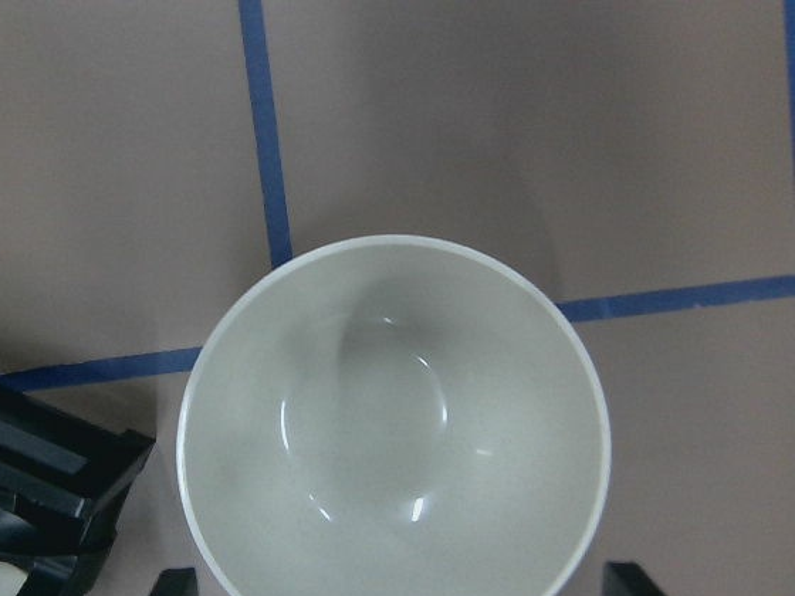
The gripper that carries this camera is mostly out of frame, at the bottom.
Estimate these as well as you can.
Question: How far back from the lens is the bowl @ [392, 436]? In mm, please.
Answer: 296 millimeters

